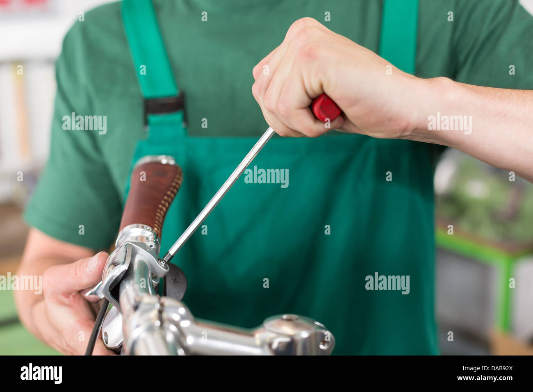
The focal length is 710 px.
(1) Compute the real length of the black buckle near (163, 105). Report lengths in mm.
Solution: 47
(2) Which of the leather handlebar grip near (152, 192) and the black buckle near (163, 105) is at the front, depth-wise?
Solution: leather handlebar grip
